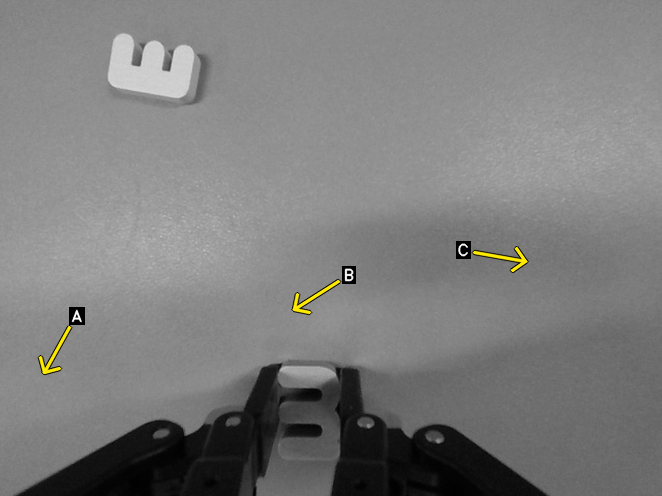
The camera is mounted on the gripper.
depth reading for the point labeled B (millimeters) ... 157
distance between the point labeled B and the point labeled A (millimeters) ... 105
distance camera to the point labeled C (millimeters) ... 154
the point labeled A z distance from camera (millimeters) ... 161
